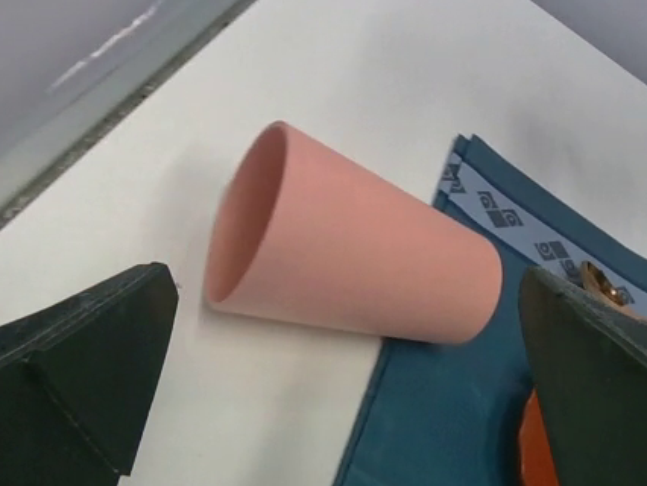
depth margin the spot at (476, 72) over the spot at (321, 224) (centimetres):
27.9
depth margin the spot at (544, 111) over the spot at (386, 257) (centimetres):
27.5
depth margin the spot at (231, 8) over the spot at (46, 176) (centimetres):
12.9
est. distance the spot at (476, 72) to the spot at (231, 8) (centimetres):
22.5
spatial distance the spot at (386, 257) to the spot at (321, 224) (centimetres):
3.6
